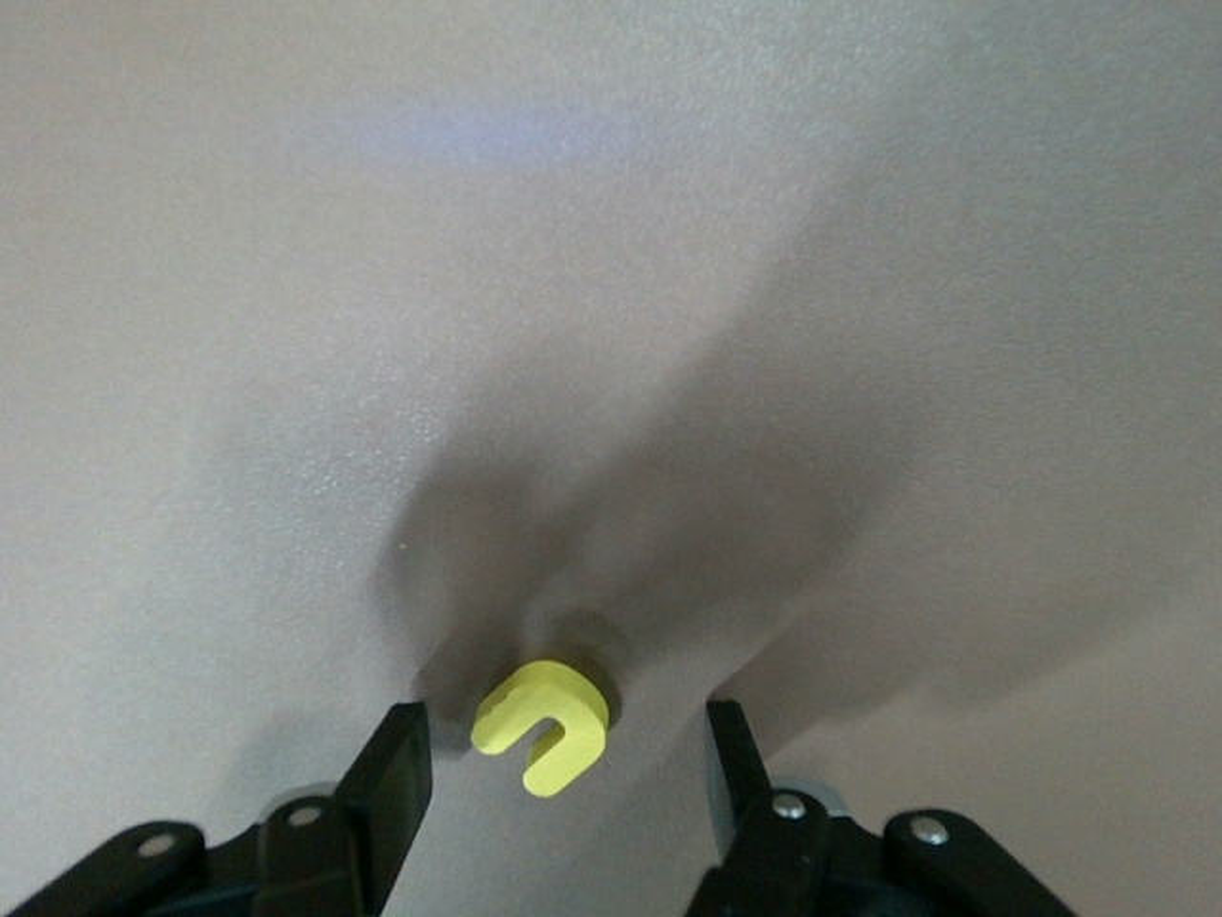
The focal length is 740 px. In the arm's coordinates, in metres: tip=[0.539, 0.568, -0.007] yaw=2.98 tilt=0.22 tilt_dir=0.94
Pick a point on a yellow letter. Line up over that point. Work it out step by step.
Yellow letter: at (541, 723)
Where the gripper would land: (566, 730)
Error right in the picture ~ -0.005 m
Error up in the picture ~ 0.005 m
Picture right, in the arm's axes = (cos(yaw), sin(yaw)) = (cos(2.98), sin(2.98)) = (-0.987, 0.161)
Picture up, in the arm's axes = (-sin(yaw), cos(yaw)) = (-0.161, -0.987)
Move = error right * picture right + error up * picture up = -0.005 * (-0.987, 0.161) + 0.005 * (-0.161, -0.987) = (0.004, -0.006) m
Target = tip + move = (0.539, 0.568) + (0.004, -0.006) = (0.543, 0.562) m
Length of the move = sqrt(0.004**2 + (-0.006)**2) = 0.007 m
Lined up already (within 0.02 m)? 0.007 < 0.02, so yes
